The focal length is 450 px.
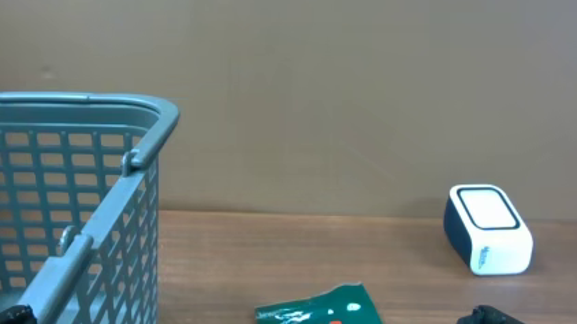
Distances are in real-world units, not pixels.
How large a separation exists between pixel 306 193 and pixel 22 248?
1.463ft

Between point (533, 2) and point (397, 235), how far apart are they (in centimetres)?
39.2

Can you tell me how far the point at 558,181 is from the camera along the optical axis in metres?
0.764

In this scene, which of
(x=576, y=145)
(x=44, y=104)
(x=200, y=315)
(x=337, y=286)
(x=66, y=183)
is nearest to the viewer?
(x=44, y=104)

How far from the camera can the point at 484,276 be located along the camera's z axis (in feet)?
2.124

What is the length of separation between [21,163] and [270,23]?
38.7 centimetres

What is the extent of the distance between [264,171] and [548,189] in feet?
1.568

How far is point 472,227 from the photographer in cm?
64.7

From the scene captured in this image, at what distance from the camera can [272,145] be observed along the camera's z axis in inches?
29.17

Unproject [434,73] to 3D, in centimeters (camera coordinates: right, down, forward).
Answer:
(21.8, -13.4, 69.1)

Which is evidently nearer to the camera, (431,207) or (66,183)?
(66,183)

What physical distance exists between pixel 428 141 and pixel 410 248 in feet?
0.572

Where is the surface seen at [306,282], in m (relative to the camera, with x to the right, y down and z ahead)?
(0.025, 0.168, 0.620)

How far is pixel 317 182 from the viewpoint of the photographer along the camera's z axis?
2.520ft

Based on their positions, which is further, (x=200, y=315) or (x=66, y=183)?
(x=200, y=315)

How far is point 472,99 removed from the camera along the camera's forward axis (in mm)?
707

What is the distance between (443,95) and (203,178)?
414mm

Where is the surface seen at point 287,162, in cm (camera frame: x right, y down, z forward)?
(-0.3, 0.0, 75.3)

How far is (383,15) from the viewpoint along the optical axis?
0.657 metres

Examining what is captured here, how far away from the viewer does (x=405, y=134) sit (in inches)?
28.83

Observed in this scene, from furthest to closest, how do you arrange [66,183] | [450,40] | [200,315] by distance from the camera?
1. [450,40]
2. [200,315]
3. [66,183]

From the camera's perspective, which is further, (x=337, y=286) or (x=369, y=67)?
(x=369, y=67)

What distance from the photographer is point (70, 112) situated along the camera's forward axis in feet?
1.425
